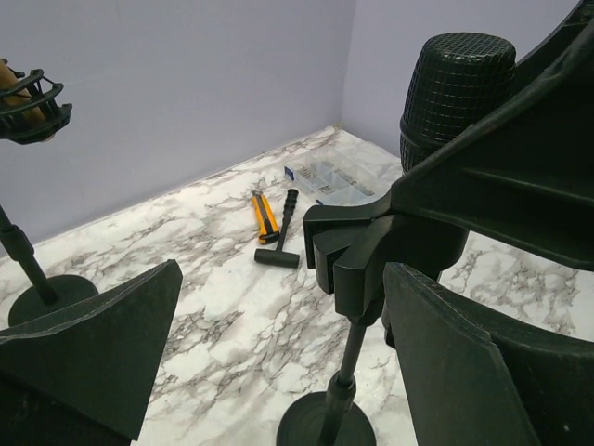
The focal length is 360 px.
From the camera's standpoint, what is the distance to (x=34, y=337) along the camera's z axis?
2.91 inches

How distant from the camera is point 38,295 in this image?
500 mm

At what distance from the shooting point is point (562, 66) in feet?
0.340

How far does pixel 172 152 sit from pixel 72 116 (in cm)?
18.3

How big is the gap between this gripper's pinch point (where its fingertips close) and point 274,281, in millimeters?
429

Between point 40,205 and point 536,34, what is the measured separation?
2.877 ft

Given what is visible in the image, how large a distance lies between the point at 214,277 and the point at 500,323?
0.520m

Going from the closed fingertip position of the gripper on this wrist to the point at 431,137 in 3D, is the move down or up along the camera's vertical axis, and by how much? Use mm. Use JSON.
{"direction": "up", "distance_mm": 58}

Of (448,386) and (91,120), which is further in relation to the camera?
(91,120)

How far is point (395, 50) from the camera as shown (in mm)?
809

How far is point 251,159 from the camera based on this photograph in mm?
839

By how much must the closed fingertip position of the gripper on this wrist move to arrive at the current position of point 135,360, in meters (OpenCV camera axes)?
(-0.043, 0.021, -0.041)

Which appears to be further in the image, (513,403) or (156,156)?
(156,156)

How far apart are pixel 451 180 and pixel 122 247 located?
587 millimetres

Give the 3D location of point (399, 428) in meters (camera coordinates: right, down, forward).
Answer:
(0.116, 0.233, 0.417)

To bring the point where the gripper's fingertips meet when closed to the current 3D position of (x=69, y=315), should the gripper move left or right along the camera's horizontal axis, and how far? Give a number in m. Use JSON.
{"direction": "left", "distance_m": 0.051}

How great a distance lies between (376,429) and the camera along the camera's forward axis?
1.360ft

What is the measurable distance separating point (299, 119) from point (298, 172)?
0.653 ft

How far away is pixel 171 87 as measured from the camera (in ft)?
2.086

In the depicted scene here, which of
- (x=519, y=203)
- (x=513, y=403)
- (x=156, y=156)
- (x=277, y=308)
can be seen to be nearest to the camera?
(x=513, y=403)

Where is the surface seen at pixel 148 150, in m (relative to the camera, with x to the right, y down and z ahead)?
(-0.279, -0.142, 0.666)

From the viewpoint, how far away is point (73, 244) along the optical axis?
1.987ft

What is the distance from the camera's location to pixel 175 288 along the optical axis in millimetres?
146

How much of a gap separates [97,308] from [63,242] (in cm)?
62.0

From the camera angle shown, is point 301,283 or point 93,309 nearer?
point 93,309

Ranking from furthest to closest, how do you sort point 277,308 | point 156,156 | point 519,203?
point 156,156
point 277,308
point 519,203

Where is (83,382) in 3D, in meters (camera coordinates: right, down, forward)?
(-0.049, 0.035, 0.081)
